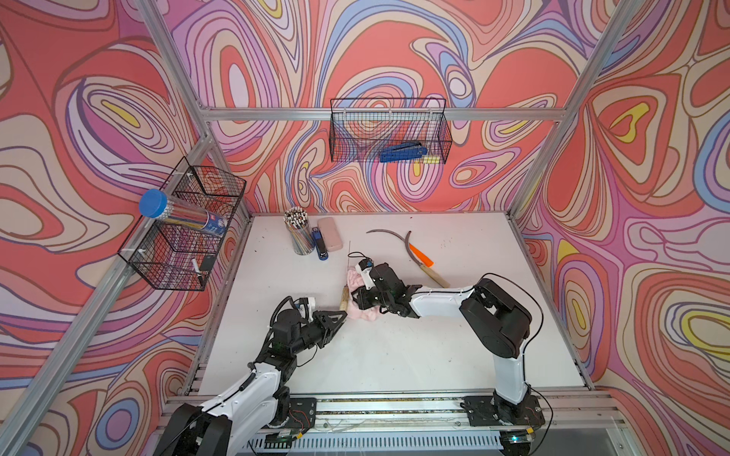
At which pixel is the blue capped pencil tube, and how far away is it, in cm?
(154, 203), 63.4 cm
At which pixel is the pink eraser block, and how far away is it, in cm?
(331, 233), 112.4 cm
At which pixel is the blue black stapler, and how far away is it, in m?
(319, 241), 1.079 m
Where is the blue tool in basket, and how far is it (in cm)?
(415, 150), 87.4 cm
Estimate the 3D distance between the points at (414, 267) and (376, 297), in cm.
30.1
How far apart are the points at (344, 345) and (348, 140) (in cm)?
71.2
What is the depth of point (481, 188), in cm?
117.5
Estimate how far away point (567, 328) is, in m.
0.95
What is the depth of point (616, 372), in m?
0.75
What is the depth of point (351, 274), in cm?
93.6
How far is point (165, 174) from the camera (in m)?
0.75
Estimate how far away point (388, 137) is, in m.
1.00
